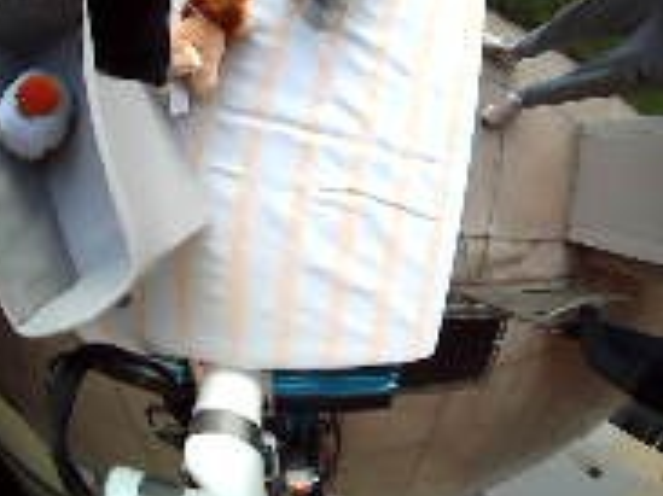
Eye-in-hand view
Prompt: From the camera, how far is the spot at pixel [302, 200], in centimeters? Answer in JSON.
Response: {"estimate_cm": 33.0}

Prompt: Tell me the distance from the viewpoint to the spot at pixel [382, 190]. Measure in centimeters. Answer in JSON.
Response: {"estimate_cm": 33.8}

Prompt: is the camera less than 37 cm away from the spot at pixel [222, 81]
Answer in JSON.
Response: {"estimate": true}

Prompt: 20 cm — is the spot at pixel [259, 121] closer than that to the camera? Answer in JSON.
Response: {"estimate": false}

Prompt: How far is the spot at pixel [233, 182] from where the picture was taken, in centimeters? Answer in JSON.
Response: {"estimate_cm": 31.4}

Prompt: What's the range from the camera to the spot at pixel [396, 280], in centimeters? Answer in JSON.
Response: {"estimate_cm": 37.9}

